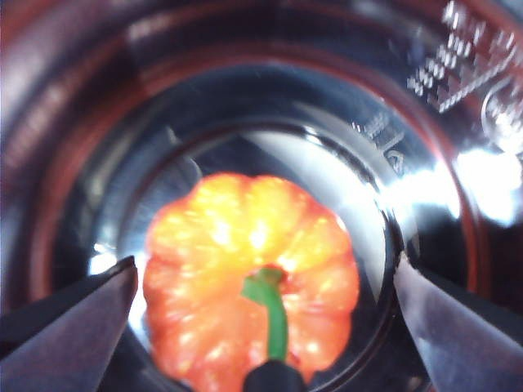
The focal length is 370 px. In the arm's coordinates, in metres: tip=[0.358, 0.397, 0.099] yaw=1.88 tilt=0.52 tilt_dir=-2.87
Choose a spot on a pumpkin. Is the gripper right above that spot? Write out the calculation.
Pumpkin: at (252, 282)
Going straight down, the gripper lands at: (267, 266)
Gap right in the picture ≈ -0.005 m
Gap up in the picture ≈ -0.003 m
Picture right, in the arm's axes = (cos(yaw), sin(yaw)) = (cos(1.88), sin(1.88)) = (-0.304, 0.953)
Picture up, in the arm's axes = (-sin(yaw), cos(yaw)) = (-0.953, -0.304)
Move = gap right × picture right + gap up × picture up = -0.005 × (-0.304, 0.953) + (-0.003) × (-0.953, -0.304) = (0.004, -0.004) m
New position = tip + move = (0.358, 0.397) + (0.004, -0.004) = (0.362, 0.393) m
Distance to move = √(0.004² + (-0.004)²) = 0.006 m
Lined up (within 0.02 m)? 0.006 < 0.02, so yes
